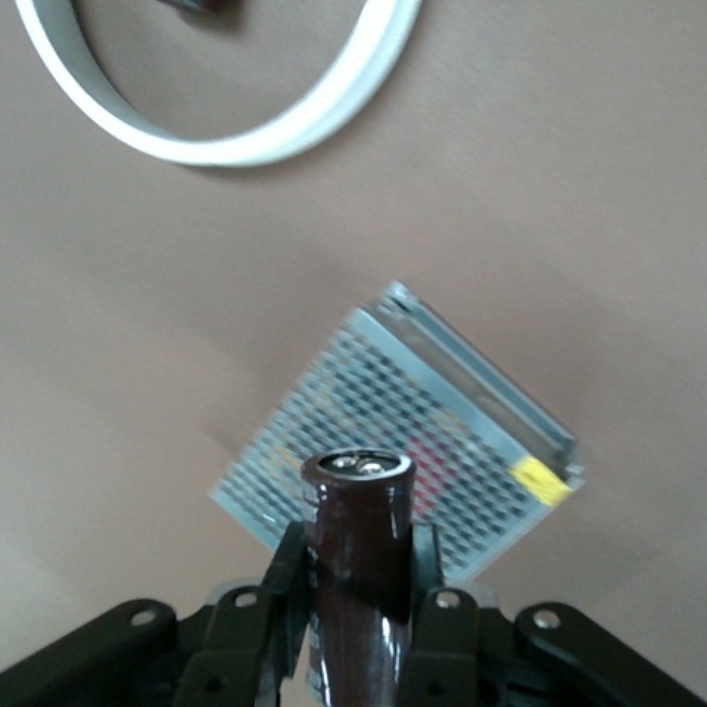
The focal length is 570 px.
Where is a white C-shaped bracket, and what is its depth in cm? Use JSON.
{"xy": [357, 72], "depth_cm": 19.9}
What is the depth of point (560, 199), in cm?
21.4
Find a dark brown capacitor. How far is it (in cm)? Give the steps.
Position in the image: (357, 489)
Edge pixels: (311, 578), (408, 578)
Apparent span = 408 − 311 = 97 px
Physical span ≈ 2.4 cm
Depth = focal length × physical span / apparent span = 570 × 2.4 / 97 = 14.1 cm
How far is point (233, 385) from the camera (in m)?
0.270
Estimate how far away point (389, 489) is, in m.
0.133
